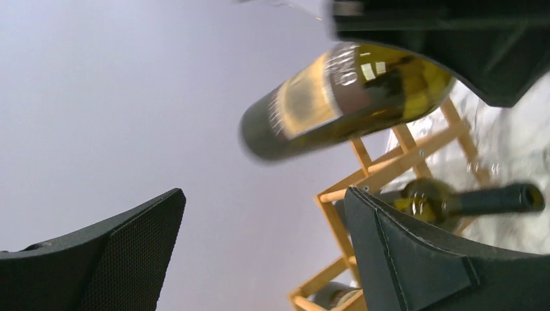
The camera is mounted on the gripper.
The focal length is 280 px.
Looking at the image, does the wine rack at (381, 170) sit to the right of the end effector? Answer yes or no.
yes
Looking at the image, does the wine bottle at (369, 87) sit to the right of the end effector? Answer yes or no.
yes
How much farther forward along the tool axis is the wine bottle at (369, 87) than the fingertips? Use a full sentence.
To be level with the wine bottle at (369, 87), the gripper must still advance 7.0 centimeters.
What distance along the pointing axis separates the jaws from the wine rack at (381, 170)? Use a full sentence.
The axial distance from the jaws to the wine rack at (381, 170) is 13.3 centimeters.
